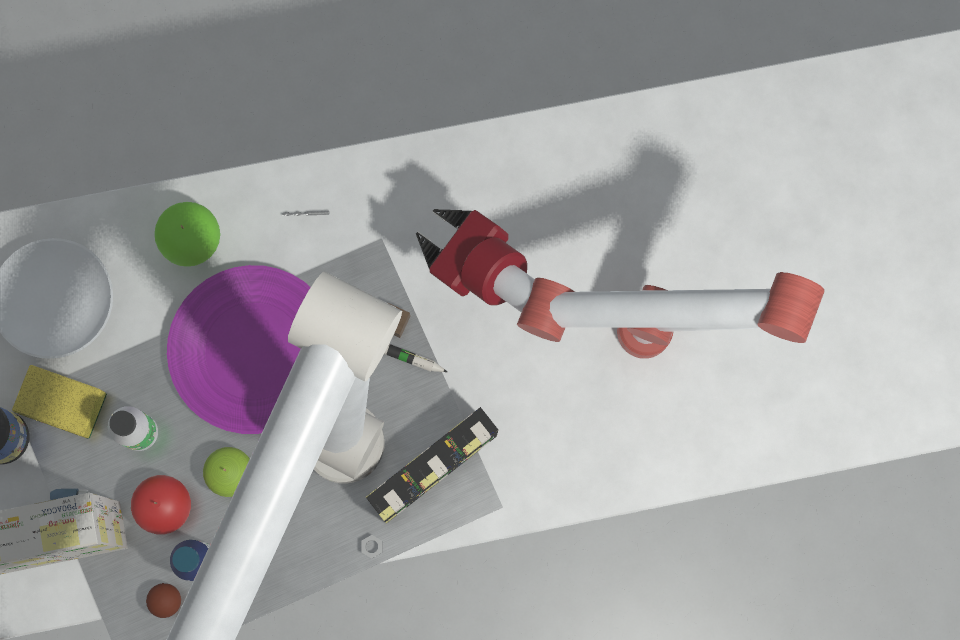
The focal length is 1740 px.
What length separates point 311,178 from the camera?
2264mm

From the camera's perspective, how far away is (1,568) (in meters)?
2.074

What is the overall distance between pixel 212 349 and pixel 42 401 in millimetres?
220

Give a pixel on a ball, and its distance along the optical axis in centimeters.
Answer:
[163,600], 213.1 centimeters

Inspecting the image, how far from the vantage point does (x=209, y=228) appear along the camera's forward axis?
2.187 meters

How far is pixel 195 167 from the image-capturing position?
3021mm

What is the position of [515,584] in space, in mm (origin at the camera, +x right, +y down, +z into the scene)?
(60, 444, 2915)

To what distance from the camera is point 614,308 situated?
190.4cm

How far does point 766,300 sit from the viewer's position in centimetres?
179.5

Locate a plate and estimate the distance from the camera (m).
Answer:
(235, 345), 2.221 m

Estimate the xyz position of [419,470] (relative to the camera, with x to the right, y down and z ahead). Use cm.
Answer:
(-7.4, 18.3, 211.2)

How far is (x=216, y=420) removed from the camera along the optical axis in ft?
7.189

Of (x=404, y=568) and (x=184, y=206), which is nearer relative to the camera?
(x=184, y=206)

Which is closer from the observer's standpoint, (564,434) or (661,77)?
(564,434)

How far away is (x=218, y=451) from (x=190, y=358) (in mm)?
133

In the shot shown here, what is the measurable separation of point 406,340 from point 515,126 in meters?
0.318

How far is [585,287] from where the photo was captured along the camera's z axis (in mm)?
2247

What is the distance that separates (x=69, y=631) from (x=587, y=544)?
34.50 inches
